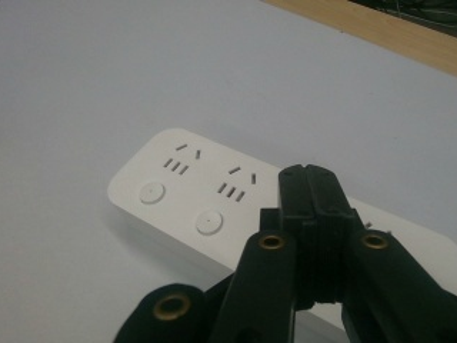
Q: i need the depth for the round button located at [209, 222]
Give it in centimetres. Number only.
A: 17.0
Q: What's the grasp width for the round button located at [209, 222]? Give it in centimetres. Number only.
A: 1.4
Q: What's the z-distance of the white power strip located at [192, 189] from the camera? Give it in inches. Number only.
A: 7.3
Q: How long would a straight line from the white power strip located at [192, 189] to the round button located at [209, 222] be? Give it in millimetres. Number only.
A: 26
